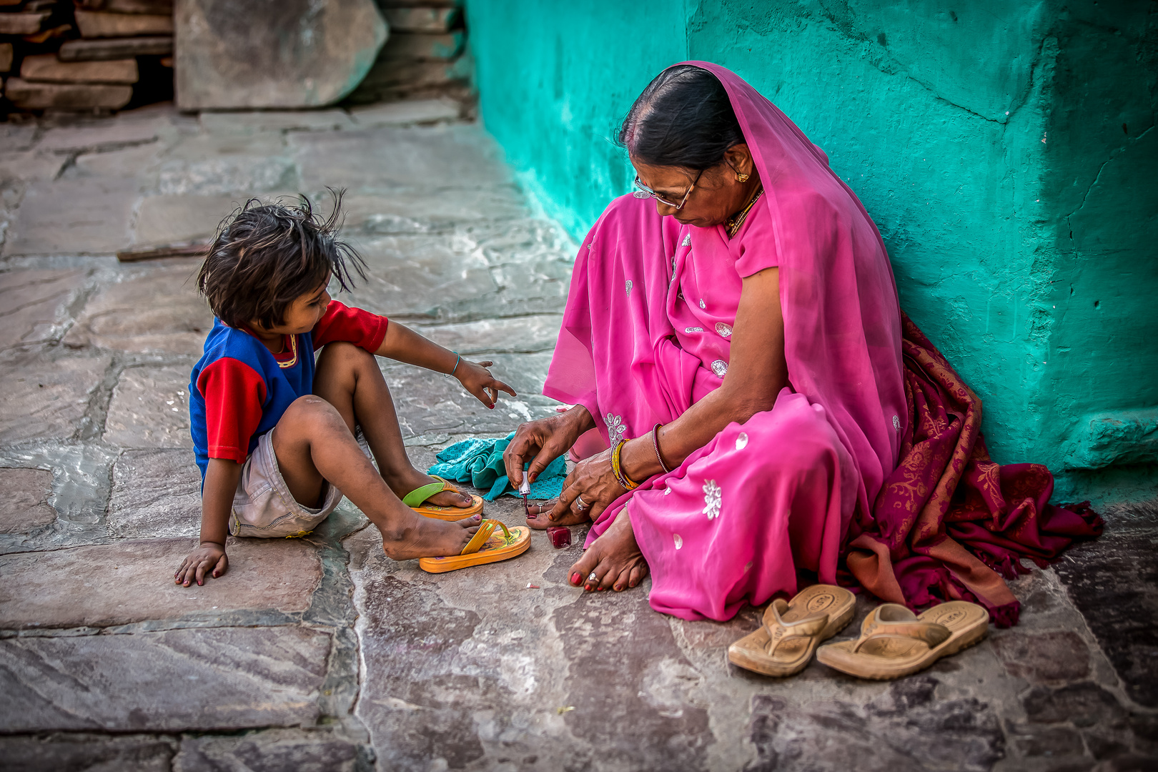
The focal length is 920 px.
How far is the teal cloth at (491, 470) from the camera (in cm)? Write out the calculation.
Edges: (448, 446), (558, 495)
Physical size ≈ 33.9 cm
Apparent size = √((558 - 448)² + (495 - 446)²) = 120 px
Depth = focal length · physical size / apparent size = 920 · 33.9 / 120 = 259.9 cm
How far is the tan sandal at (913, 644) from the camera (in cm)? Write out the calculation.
Edges: (821, 645), (980, 638)
Physical size ≈ 30.3 cm
Apparent size = √((980 - 821)² + (645 - 638)²) = 159 px
Depth = focal length · physical size / apparent size = 920 · 30.3 / 159 = 175.3 cm
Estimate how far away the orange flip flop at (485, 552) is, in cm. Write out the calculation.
Edges: (419, 559), (530, 536)
Physical size ≈ 27.1 cm
Apparent size = √((530 - 419)² + (559 - 536)²) = 113 px
Depth = focal length · physical size / apparent size = 920 · 27.1 / 113 = 220.6 cm
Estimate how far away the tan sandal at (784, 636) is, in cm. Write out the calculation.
Edges: (835, 585), (752, 671)
Physical size ≈ 23.3 cm
Apparent size = √((835 - 752)² + (671 - 585)²) = 120 px
Depth = focal length · physical size / apparent size = 920 · 23.3 / 120 = 178.6 cm
